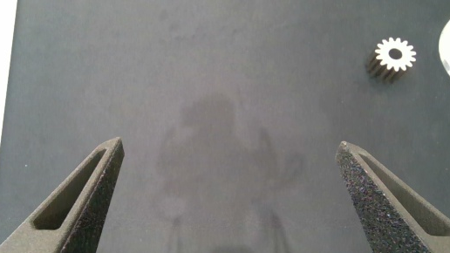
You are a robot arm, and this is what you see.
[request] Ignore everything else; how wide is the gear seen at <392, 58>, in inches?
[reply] Around 1.5 in.
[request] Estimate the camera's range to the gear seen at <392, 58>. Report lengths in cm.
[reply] Around 32.3 cm.
